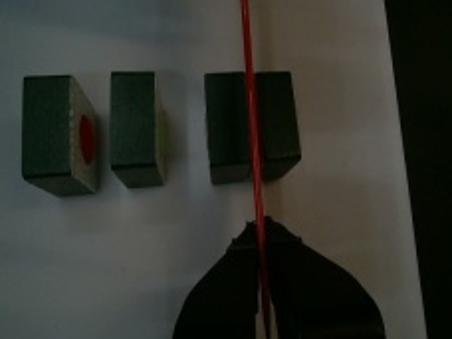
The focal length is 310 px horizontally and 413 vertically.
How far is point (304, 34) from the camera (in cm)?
19.8
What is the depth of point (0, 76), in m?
0.166
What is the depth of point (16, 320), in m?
0.152
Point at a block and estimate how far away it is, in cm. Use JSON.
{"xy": [60, 133], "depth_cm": 13.2}
